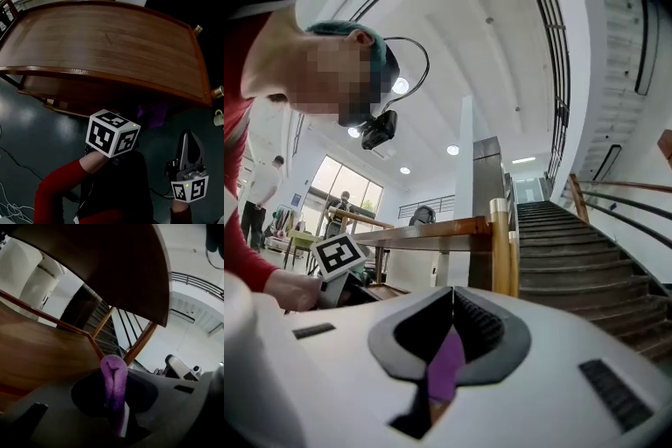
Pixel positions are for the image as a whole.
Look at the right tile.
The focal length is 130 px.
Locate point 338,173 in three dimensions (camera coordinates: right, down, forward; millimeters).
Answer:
(-3926, -1786, 3858)

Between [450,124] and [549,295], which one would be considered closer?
[549,295]

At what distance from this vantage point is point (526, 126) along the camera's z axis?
11.089 ft

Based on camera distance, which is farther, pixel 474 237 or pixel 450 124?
pixel 450 124

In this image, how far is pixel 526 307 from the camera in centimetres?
6.2

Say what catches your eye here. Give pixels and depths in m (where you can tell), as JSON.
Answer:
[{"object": "staircase", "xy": [575, 254], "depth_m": 0.812}, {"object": "purple strip", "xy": [446, 362]}]

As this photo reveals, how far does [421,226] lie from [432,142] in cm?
500.8

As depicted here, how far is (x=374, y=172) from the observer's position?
5053 millimetres

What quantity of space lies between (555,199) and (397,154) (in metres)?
5.310

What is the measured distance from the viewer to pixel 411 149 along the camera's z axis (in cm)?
442.7

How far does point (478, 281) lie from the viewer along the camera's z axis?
0.477 m

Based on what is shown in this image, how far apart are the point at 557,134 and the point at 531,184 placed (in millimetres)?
2196

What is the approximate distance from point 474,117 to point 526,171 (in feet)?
14.463

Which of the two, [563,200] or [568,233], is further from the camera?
[563,200]

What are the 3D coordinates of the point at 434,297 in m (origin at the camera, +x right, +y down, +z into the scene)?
(-0.009, 0.052, 0.087)

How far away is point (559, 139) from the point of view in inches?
73.79

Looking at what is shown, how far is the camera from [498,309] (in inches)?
2.55

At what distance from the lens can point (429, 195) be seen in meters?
5.425
